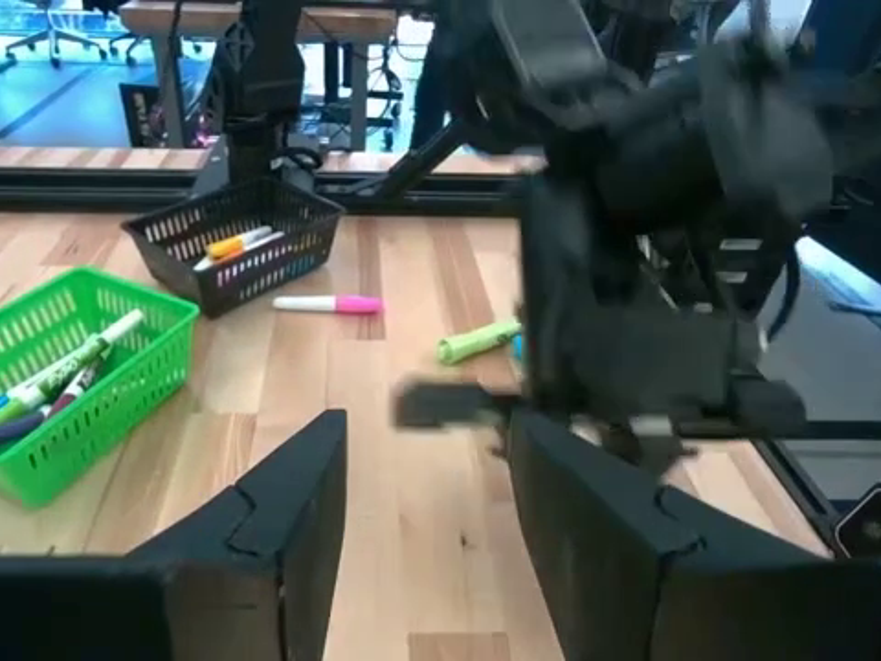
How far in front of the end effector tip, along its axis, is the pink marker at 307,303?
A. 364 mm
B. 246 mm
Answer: A.
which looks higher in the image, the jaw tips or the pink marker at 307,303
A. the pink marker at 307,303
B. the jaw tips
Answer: A.
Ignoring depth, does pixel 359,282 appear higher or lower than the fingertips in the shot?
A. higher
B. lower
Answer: A.
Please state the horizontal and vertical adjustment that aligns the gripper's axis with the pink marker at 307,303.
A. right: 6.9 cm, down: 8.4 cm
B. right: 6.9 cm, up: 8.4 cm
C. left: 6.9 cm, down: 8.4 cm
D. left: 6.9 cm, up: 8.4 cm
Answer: C.
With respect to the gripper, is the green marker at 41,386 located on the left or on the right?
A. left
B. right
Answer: A.
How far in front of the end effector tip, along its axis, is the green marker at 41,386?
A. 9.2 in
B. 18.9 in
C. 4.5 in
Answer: A.
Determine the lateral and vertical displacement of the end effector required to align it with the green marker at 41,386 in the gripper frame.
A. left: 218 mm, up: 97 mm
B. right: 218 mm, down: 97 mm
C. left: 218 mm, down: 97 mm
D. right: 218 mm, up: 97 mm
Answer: C.
